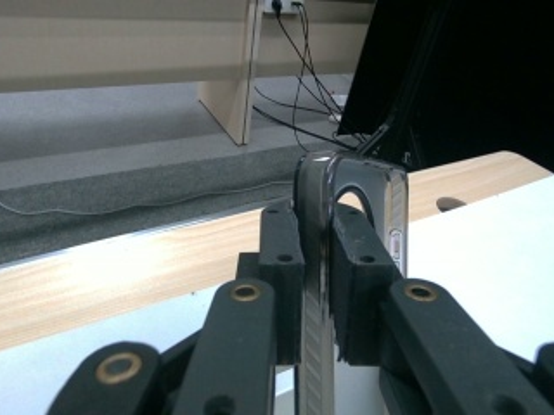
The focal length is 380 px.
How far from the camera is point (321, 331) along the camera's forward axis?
0.10 meters

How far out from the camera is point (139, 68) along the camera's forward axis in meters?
1.39

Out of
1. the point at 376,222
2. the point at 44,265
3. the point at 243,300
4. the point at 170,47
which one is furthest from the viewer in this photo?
the point at 170,47

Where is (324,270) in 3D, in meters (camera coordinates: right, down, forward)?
(0.013, 0.017, 0.100)

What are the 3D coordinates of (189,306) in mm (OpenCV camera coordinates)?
(-67, 76, 288)

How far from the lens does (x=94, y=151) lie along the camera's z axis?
5.342 ft

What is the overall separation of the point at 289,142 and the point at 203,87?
57.5 centimetres

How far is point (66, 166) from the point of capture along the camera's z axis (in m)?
1.52

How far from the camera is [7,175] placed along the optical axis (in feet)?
4.69

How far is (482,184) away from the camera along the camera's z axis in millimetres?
534

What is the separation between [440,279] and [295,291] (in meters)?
0.31

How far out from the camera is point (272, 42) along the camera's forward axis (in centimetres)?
152.0

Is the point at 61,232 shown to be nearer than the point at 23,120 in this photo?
Yes

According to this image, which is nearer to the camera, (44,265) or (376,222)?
(376,222)

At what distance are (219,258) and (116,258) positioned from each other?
0.305 feet

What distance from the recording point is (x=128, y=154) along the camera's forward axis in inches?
64.47

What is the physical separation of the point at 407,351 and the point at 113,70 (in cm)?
152.7
